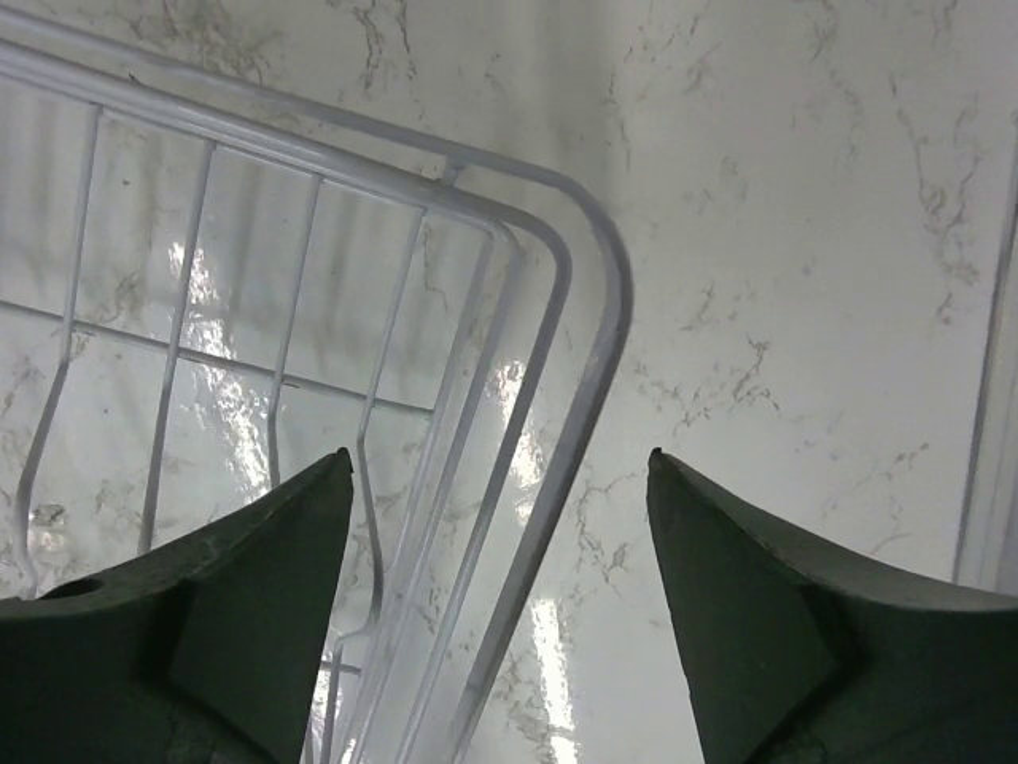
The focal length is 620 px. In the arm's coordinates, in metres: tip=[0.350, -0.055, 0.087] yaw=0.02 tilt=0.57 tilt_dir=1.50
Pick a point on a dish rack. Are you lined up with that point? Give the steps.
Dish rack: at (430, 182)
Where the gripper would land: (487, 378)
Error right in the image ≈ -0.018 m
Error up in the image ≈ 0.066 m
Image right, in the arm's axes = (cos(yaw), sin(yaw)) = (cos(0.02), sin(0.02)) = (1.000, 0.020)
Image up, in the arm's axes = (-sin(yaw), cos(yaw)) = (-0.020, 1.000)
Move = error right · image right + error up · image up = -0.018 · (1.000, 0.020) + 0.066 · (-0.020, 1.000) = (-0.019, 0.066) m
New position = tip + move = (0.350, -0.055) + (-0.019, 0.066) = (0.331, 0.011) m
Distance to move = √((-0.019)² + 0.066²) = 0.069 m
Lined up (within 0.02 m)? 0.069 ≥ 0.02, so no
